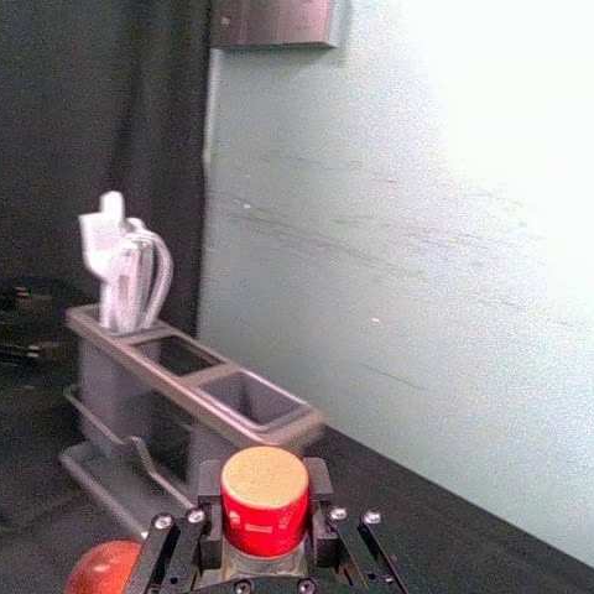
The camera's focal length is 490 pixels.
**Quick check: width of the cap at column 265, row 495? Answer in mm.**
24 mm

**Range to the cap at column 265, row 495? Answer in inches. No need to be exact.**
5 in

